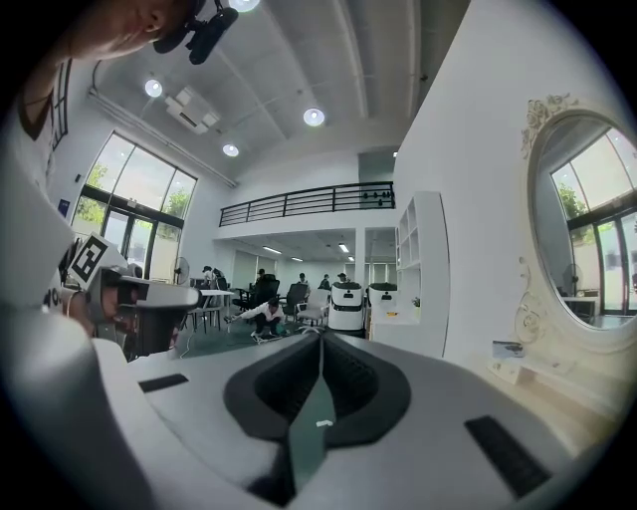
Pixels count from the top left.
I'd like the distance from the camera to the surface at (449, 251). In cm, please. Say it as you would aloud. One hundred centimetres
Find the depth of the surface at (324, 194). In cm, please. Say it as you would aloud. Four hundred one centimetres
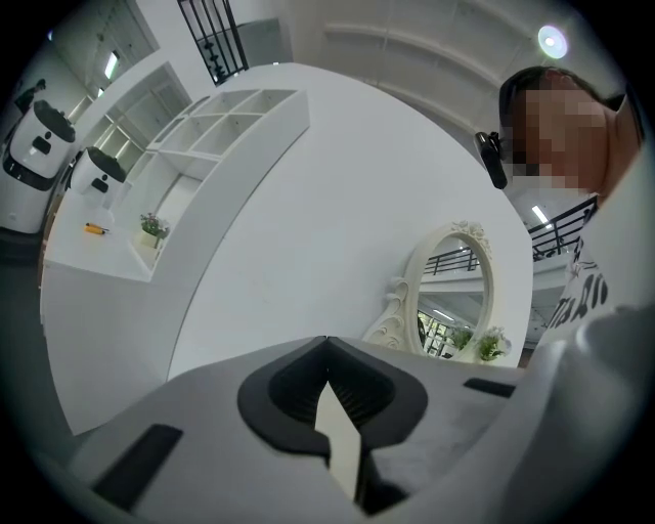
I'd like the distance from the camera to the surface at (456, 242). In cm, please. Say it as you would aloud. Sixty-one centimetres
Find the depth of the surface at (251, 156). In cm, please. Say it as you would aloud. Fifty-six centimetres
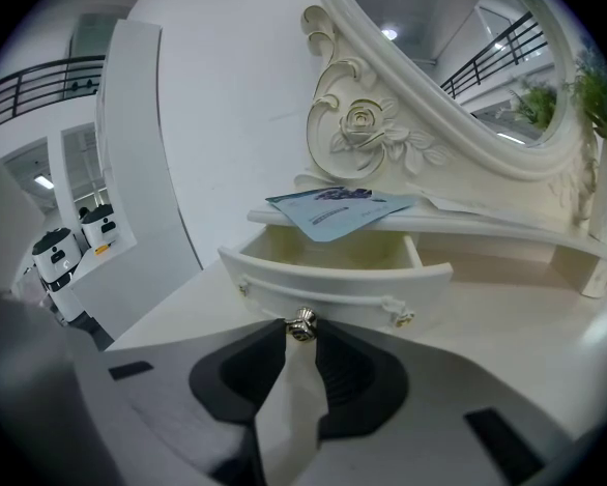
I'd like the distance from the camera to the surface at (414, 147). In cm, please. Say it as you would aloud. Seventeen centimetres
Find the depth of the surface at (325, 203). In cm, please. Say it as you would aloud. Fourteen centimetres
